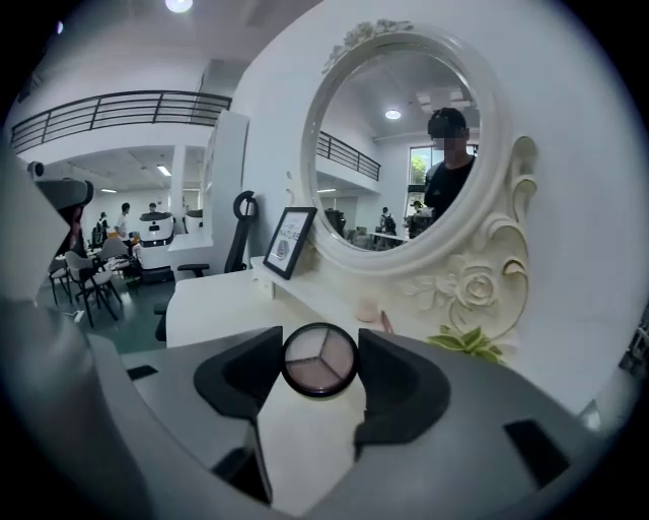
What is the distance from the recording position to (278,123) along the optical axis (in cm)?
59.4

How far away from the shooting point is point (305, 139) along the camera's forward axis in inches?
16.86

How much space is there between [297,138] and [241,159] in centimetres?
98.5

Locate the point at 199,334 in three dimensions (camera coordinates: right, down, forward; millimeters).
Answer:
(-284, 179, 272)

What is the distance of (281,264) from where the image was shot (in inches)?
16.68

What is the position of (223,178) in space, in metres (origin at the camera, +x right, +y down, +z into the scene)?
(-0.805, -0.635, 1.036)

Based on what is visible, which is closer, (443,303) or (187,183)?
(443,303)

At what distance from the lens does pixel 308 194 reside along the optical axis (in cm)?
46.1

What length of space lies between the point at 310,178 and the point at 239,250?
499mm

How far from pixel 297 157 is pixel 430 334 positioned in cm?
58.2

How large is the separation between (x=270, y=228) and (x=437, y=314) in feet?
2.477

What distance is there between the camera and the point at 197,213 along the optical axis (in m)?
2.016

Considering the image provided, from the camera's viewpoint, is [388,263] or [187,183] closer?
[388,263]

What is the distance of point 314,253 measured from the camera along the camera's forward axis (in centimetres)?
45.7

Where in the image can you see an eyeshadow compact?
(319, 361)

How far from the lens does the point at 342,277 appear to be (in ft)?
1.247

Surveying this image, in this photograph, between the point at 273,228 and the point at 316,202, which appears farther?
the point at 273,228

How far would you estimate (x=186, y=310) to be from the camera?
1.111ft
